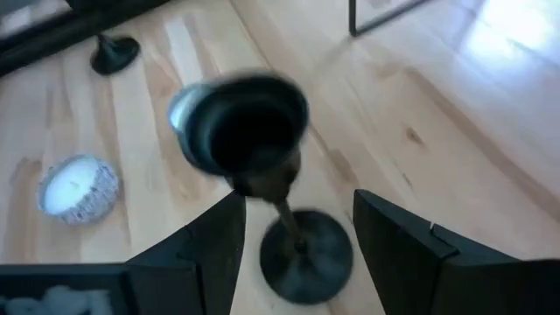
Operator: is the small candle jar at [79, 185] more right than the gripper fingers
Reply YES or NO.
Robot: NO.
Operator: Please estimate how far the small candle jar at [79, 185] lies ahead of the gripper tips along its pointing axis.
Robot: Around 13.0 cm to go.
